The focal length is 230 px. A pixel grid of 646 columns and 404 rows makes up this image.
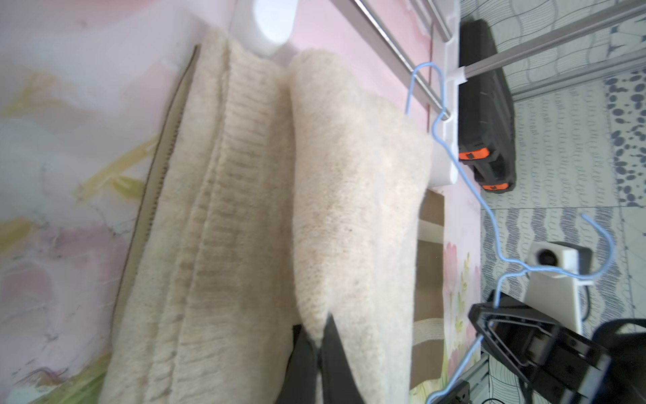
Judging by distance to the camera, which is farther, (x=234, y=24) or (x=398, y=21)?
(x=398, y=21)

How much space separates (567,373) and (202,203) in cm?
35.4

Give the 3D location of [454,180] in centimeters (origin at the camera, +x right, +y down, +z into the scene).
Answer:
(23.9, -2.8, 39.9)

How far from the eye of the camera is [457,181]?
54.7cm

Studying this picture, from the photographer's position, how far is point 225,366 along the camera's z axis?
12.9 centimetres

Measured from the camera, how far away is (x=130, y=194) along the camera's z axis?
13.5 centimetres

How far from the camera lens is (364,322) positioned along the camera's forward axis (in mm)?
97

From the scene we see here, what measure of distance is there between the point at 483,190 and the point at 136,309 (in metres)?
0.872

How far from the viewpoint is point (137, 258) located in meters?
0.134

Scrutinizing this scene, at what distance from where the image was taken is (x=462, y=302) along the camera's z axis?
0.516 m

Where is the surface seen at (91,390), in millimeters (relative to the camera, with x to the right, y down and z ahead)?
(-121, 96, 120)

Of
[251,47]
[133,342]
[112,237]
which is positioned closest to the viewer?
[133,342]

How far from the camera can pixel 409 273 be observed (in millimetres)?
164

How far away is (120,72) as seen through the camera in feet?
0.443

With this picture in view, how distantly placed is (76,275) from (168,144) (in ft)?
0.267

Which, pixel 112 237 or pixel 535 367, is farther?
pixel 535 367

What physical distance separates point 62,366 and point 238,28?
0.704 ft

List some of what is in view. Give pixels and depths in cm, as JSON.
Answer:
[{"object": "scarf", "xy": [349, 195], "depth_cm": 10.1}]
